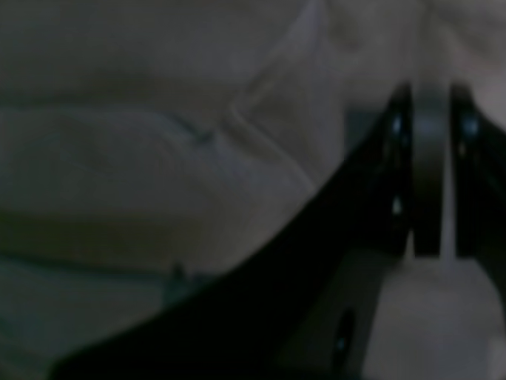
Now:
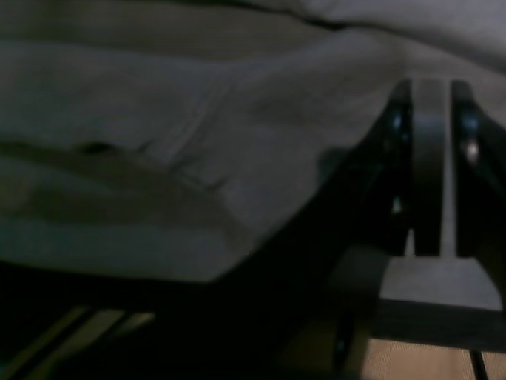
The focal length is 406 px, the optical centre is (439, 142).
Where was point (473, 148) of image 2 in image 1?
on the gripper
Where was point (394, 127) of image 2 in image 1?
on the gripper
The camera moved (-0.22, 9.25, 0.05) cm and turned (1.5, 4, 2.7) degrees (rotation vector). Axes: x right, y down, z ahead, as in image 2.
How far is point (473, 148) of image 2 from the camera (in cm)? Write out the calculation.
Match in image 1: it moves with the camera, so can't triangulate
Estimated depth ≈ 8.8 cm
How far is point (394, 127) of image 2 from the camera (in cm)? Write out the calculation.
Match in image 1: it moves with the camera, so can't triangulate
Estimated depth ≈ 9.1 cm
